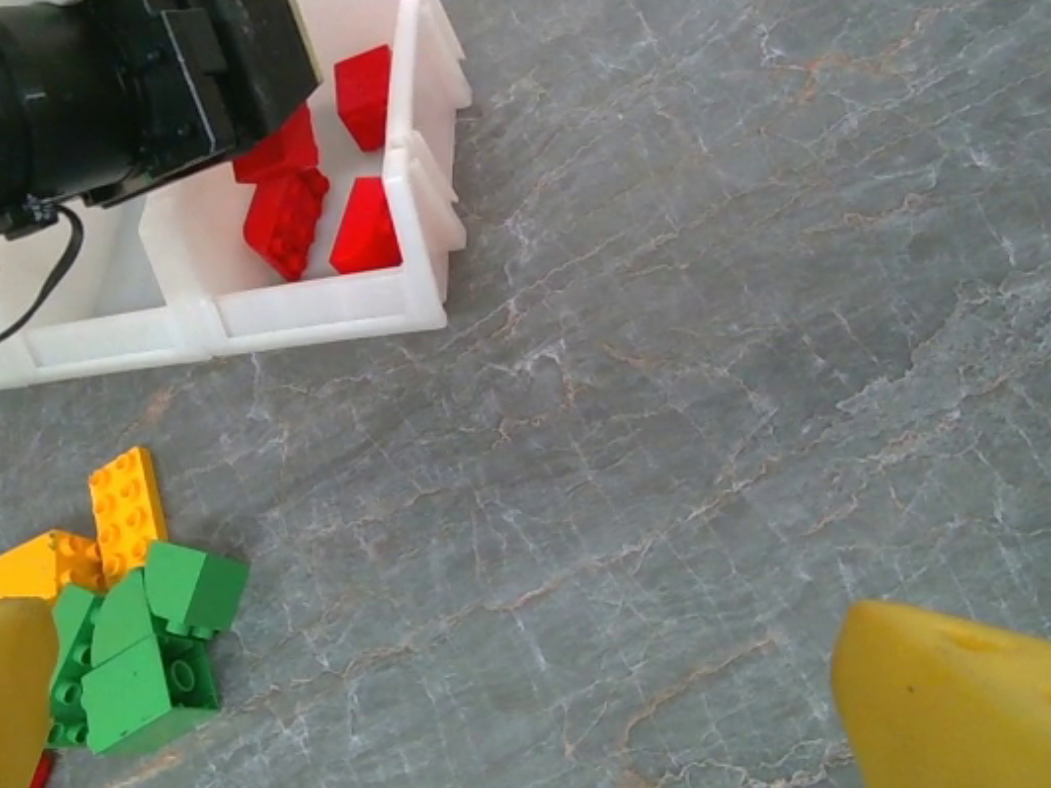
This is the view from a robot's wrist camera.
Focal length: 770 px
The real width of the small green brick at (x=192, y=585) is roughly 0.040 meters.
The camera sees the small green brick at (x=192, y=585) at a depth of 0.313 meters.
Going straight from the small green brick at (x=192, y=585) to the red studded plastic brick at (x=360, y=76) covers 0.259 meters.
